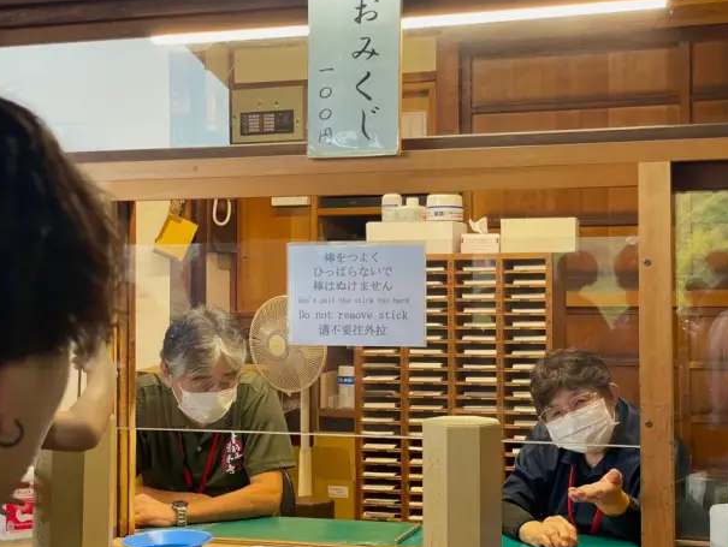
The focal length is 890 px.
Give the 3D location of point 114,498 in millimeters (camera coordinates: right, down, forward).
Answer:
(-454, 411, 1637)

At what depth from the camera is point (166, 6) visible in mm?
1518

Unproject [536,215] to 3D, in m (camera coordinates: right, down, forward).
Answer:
(0.32, -0.11, 1.64)

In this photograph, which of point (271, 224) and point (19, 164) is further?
point (271, 224)

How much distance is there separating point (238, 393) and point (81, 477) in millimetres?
362

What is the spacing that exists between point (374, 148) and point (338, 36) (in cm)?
19

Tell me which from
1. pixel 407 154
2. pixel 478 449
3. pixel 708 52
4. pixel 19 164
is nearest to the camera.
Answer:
pixel 19 164

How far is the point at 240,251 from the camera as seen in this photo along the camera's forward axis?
1.62 m

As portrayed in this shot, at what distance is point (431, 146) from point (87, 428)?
0.69 m

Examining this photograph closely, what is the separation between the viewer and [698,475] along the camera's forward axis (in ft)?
4.50

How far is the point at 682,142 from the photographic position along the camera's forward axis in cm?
135

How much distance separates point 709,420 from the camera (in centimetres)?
139

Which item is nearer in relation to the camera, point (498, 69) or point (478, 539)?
point (478, 539)

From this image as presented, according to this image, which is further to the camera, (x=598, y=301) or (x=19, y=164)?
(x=598, y=301)

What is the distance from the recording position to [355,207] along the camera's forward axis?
1.53 metres

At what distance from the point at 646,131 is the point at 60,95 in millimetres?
934

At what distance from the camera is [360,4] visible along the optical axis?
4.61 feet

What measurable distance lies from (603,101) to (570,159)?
1.79 m

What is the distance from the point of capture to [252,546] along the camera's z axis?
155 cm

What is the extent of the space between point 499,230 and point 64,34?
2.85 feet

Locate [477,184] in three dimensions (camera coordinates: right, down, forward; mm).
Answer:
(184, -145, 1446)

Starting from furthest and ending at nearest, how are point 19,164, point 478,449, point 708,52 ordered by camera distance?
1. point 708,52
2. point 478,449
3. point 19,164

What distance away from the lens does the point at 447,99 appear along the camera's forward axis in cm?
285
